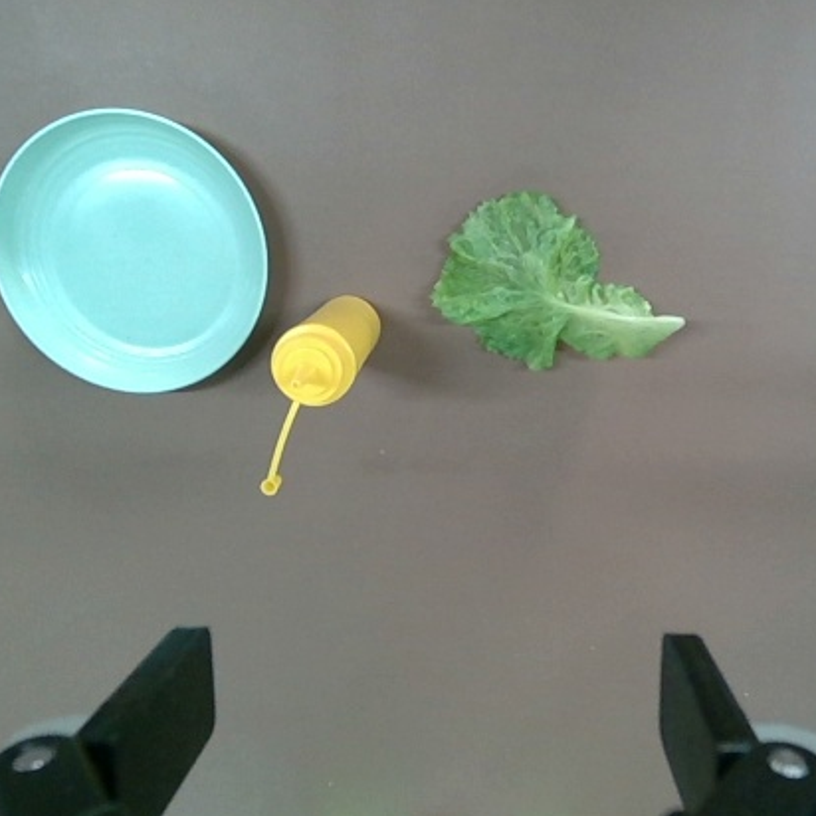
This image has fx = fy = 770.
The gripper needs to line up with the lettuce leaf at column 521, row 268; what side-to-side move does that take? A rough figure will do. Say it as you would aloud. -> Right by three centimetres
How far does the hand have to reach forward to get level with the lettuce leaf at column 521, row 268? A rough figure will do. Say it as you would aloud. -> Thirty-nine centimetres
What's the planar correction from the current tool axis to the yellow squeeze bottle at column 319, row 357? A rough figure will do. Say it as you would aloud. -> Left by eight centimetres; up by four centimetres
Tool tip moves 10 centimetres along its heading. Still short of the yellow squeeze bottle at column 319, row 357 afterwards? -> Yes
